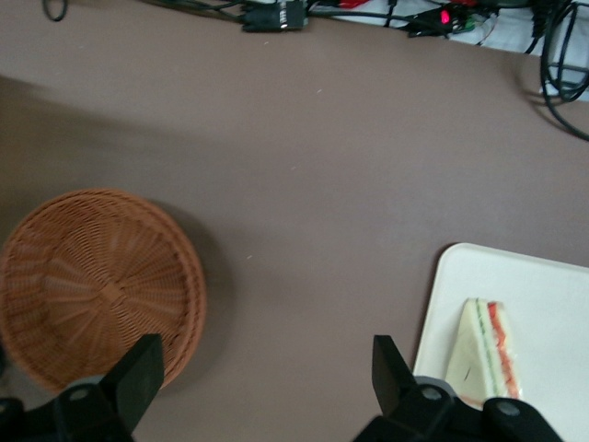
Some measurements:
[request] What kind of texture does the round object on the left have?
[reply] It has a woven, wicker-like texture.
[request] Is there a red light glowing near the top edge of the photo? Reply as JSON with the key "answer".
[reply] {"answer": "yes"}
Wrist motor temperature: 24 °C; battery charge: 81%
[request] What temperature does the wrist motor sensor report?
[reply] The wrist motor sensor reports 24 °C.
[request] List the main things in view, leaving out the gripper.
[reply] Basket, sandwich, white tray, black cables
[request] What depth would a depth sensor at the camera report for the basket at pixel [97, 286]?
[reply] 0.513 metres
